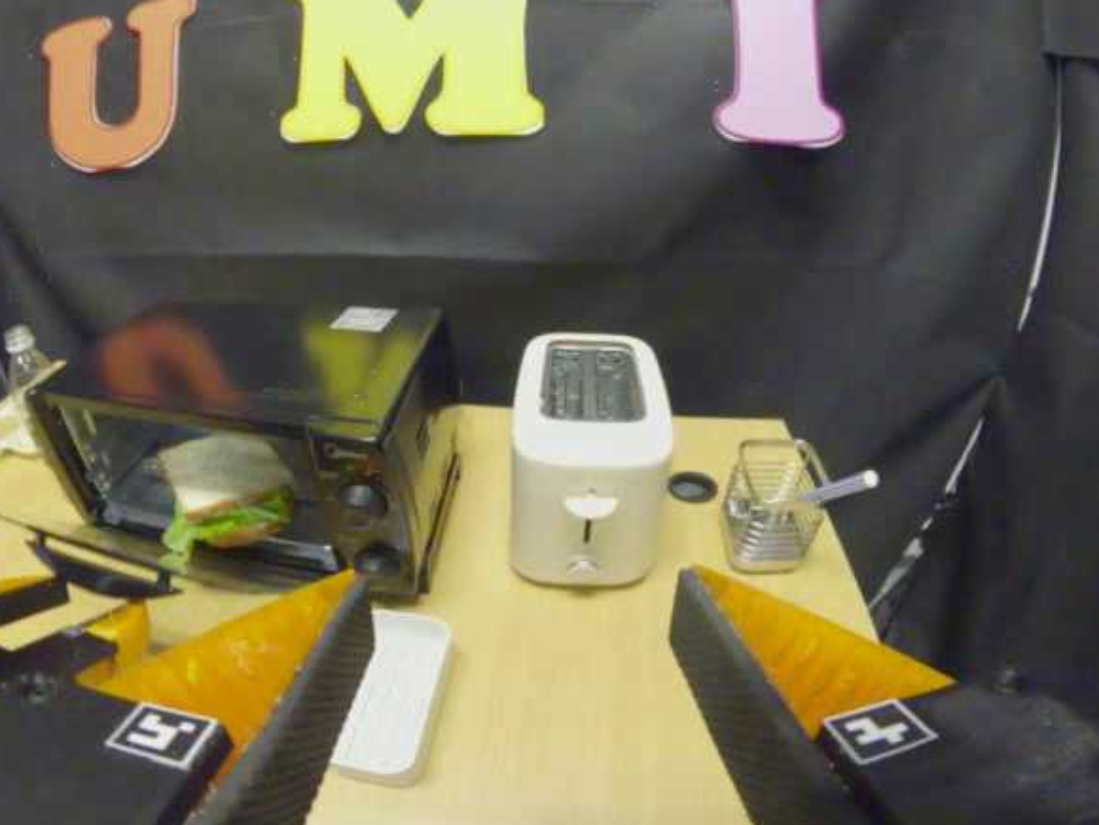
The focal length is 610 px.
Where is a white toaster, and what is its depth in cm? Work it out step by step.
Location: (595, 425)
Edges: (511, 458), (669, 461)
Size in the image = sqrt((669 - 511)^2 + (461 - 458)^2) = 158 px
Actual size: about 11.3 cm
Depth = focal length * actual size / size in the image = 610 * 11.3 / 158 = 43.6 cm
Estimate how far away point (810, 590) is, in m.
0.44
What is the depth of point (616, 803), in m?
0.28
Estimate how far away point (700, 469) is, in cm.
62.9
